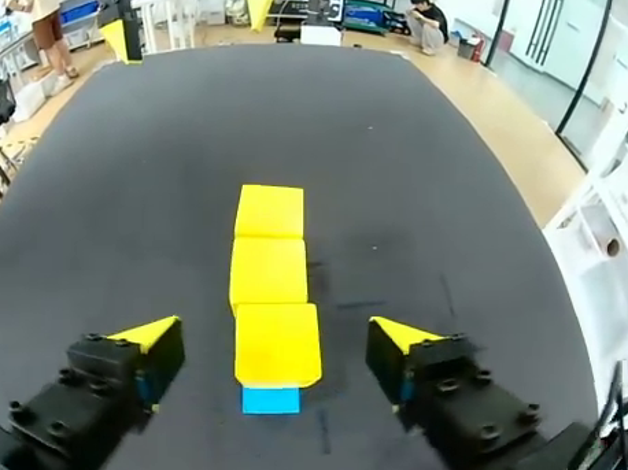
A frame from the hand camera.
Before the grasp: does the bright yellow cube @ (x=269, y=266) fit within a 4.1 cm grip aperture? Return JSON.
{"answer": true}
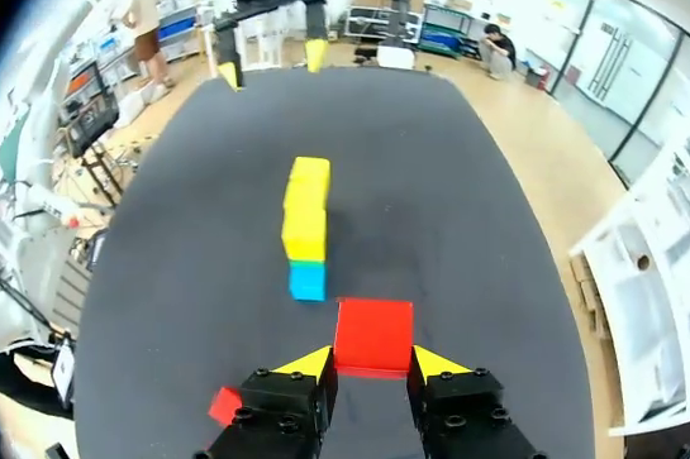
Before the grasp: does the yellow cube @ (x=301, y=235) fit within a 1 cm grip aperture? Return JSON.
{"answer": false}
